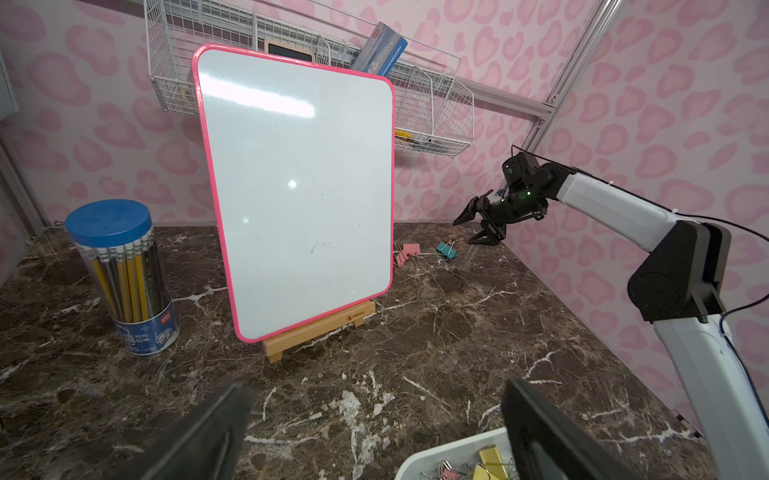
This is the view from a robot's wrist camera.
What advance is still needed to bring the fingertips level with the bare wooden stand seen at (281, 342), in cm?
Around 21.9 cm forward.

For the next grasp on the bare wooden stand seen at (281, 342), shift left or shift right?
It's left for the bare wooden stand seen at (281, 342).

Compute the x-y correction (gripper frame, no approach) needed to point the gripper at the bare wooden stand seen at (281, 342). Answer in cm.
Aligning the claw with the bare wooden stand seen at (281, 342) in the gripper's own frame takes 13.5 cm left and 21.0 cm down.

